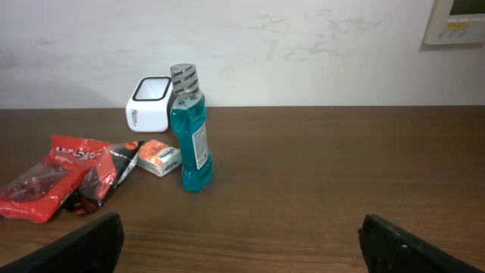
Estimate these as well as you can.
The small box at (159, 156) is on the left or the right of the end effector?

left

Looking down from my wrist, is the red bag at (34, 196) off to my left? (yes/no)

yes

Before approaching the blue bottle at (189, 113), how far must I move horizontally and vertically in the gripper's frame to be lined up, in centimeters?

6 cm to the left; 3 cm down

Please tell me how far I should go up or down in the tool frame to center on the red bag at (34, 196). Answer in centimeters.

14 cm down

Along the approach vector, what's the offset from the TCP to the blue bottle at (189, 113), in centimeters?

about 21 cm

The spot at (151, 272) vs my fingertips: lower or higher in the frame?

lower

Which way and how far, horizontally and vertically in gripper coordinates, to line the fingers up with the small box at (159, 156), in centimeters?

13 cm to the left; 12 cm down

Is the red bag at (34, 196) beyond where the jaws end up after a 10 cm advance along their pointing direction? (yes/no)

yes

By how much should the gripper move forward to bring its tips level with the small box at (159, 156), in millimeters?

about 273 mm

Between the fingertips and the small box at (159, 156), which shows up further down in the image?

the fingertips

